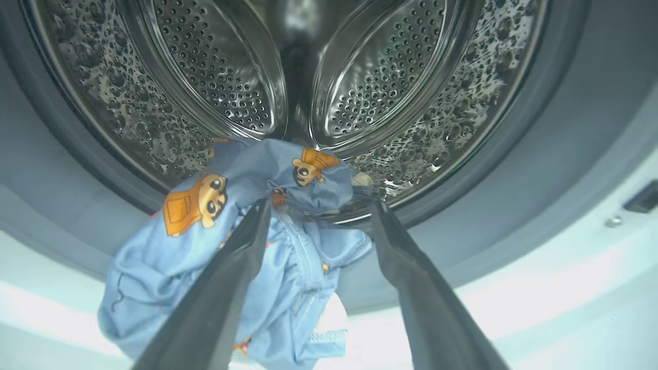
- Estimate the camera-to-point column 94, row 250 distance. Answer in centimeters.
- Close to 15.3 cm.
